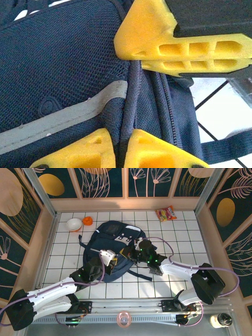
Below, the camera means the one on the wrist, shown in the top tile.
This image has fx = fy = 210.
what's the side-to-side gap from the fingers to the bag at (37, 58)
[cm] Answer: left 6.0
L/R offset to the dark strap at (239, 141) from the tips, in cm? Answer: right 14.9
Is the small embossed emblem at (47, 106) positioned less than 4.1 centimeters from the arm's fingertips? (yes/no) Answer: no
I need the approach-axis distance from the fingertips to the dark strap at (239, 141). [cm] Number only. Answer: 11.2
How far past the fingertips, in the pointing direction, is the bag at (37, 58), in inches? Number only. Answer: 3.3
